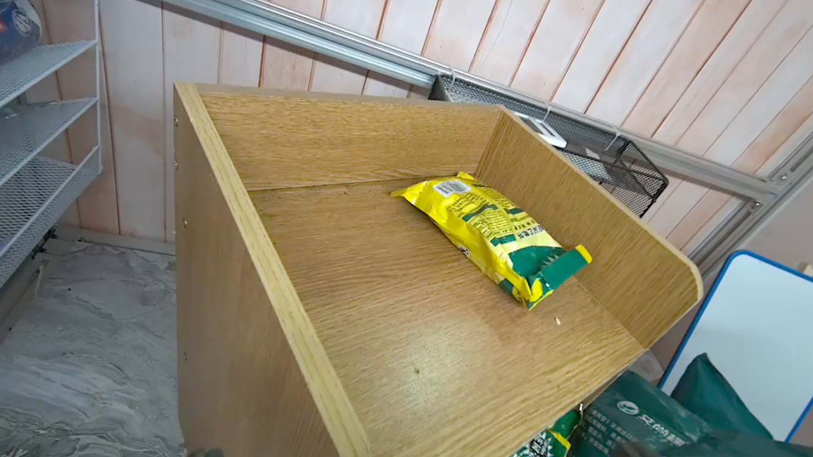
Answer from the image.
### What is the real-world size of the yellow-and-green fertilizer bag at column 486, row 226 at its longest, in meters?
0.140

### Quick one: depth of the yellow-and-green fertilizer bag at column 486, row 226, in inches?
13.0

